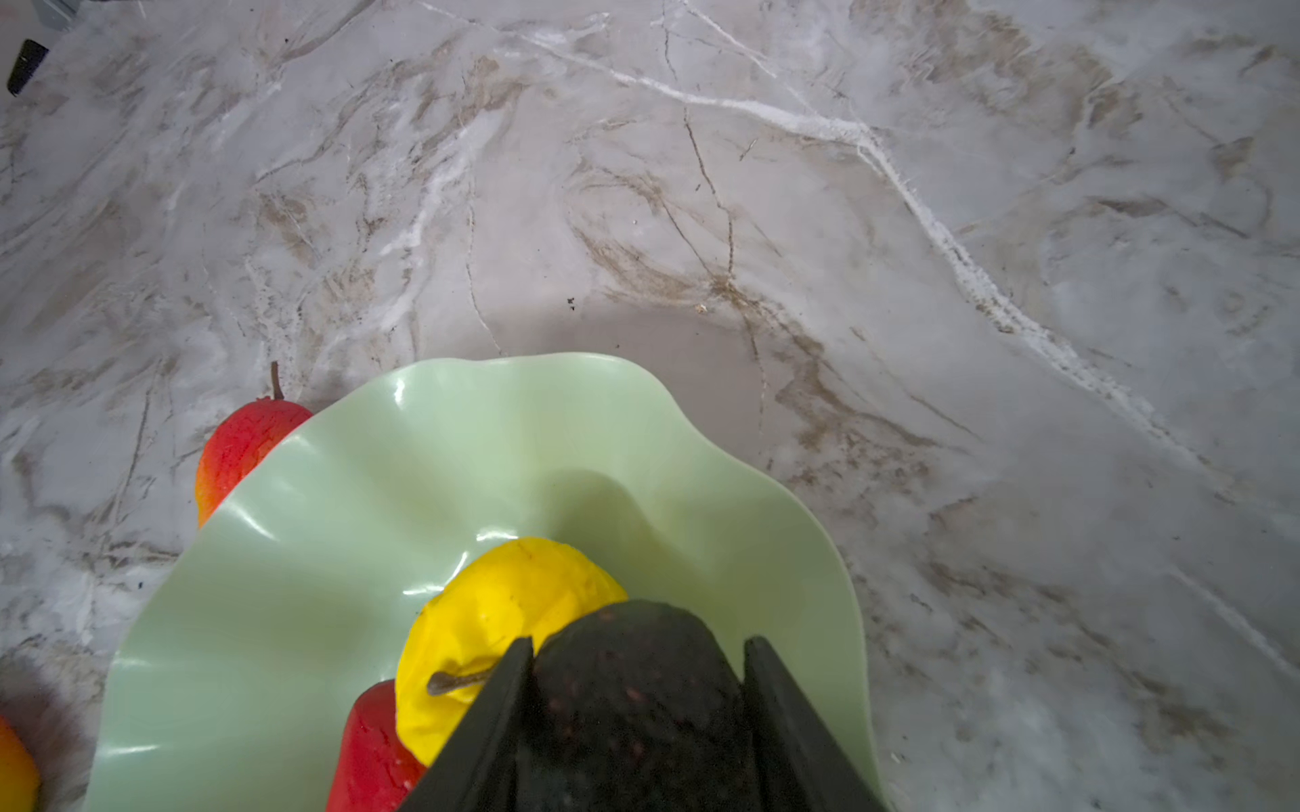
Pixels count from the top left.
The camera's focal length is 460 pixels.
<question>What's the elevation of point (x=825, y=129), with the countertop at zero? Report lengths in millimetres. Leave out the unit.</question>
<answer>0</answer>
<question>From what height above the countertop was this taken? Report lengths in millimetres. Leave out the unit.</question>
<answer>188</answer>
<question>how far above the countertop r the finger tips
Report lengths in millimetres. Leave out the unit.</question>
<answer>85</answer>
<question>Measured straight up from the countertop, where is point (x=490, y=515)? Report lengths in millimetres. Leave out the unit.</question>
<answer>19</answer>
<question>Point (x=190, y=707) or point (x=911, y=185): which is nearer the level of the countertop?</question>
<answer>point (x=911, y=185)</answer>
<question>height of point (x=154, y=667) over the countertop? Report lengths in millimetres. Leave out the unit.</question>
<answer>62</answer>
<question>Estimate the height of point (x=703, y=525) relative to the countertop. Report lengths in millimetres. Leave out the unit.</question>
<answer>39</answer>
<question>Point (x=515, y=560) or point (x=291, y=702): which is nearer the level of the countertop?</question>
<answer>point (x=291, y=702)</answer>
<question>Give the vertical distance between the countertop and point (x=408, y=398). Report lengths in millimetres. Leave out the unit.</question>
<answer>56</answer>
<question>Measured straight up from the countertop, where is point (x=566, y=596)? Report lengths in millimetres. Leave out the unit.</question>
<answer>62</answer>
